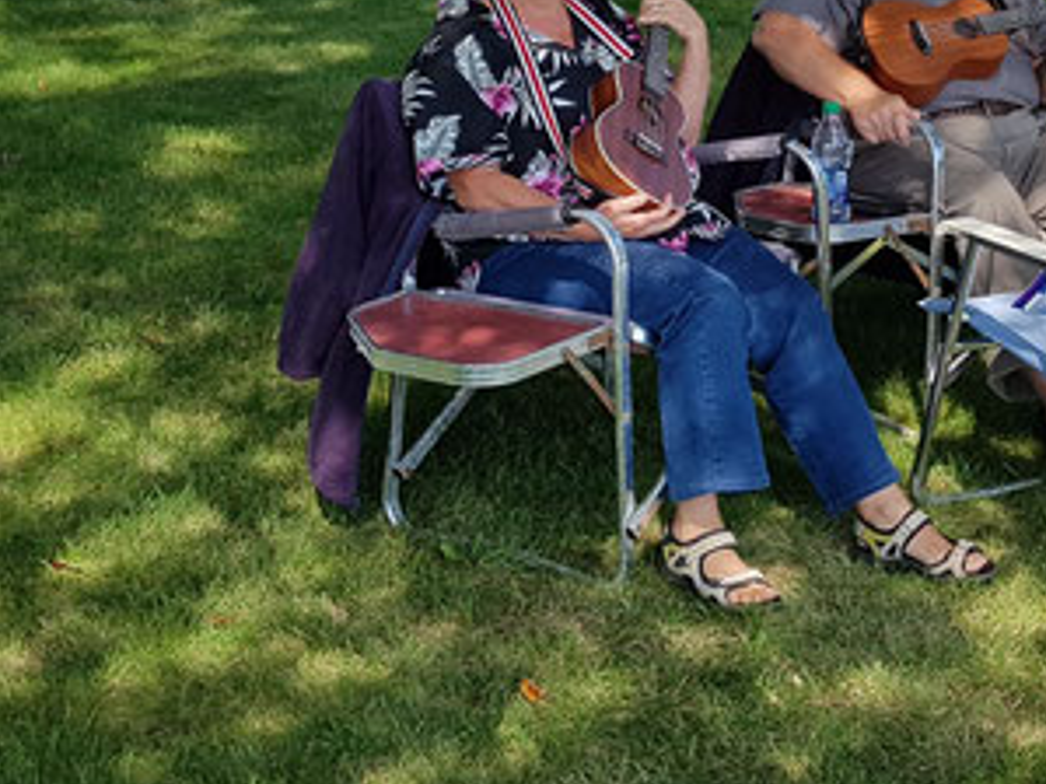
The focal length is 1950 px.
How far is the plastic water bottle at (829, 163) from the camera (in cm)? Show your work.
Edges: (826, 102), (842, 222)
Real size ≈ 27.2 cm
Size in pixels = sqrt((842 - 826)^2 + (222 - 102)^2) = 121 px
Distance = focal length * real size / size in pixels = 1950 * 27.2 / 121 = 438.3 cm
